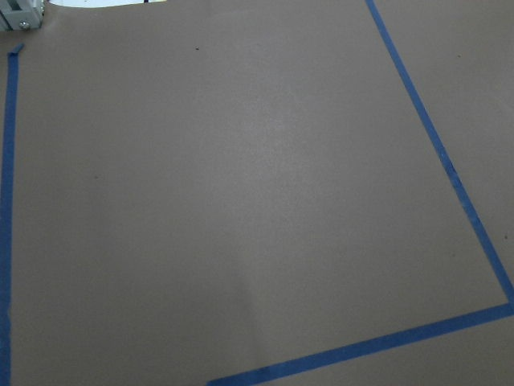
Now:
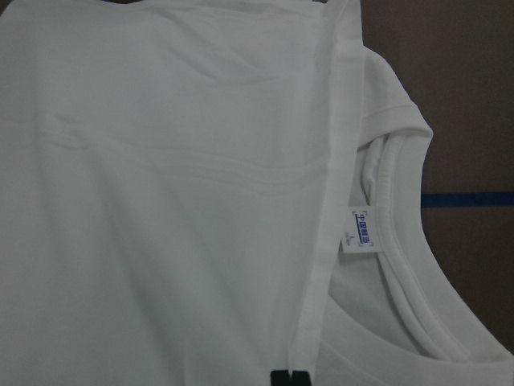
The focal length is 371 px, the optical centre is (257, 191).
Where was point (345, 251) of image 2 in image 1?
out of view
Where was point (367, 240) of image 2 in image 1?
out of view
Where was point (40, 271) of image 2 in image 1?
out of view
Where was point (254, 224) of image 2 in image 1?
out of view
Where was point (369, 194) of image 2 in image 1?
out of view
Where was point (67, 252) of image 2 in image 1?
out of view
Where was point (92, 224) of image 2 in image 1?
out of view
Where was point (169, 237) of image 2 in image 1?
out of view
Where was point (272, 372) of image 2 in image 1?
out of view
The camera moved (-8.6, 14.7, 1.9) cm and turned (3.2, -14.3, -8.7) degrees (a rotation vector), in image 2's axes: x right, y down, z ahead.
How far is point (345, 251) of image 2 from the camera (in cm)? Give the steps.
In image 1: out of view, so can't triangulate
Estimated depth ≈ 22.2 cm
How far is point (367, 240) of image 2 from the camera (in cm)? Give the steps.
In image 1: out of view, so can't triangulate
Estimated depth ≈ 22.6 cm
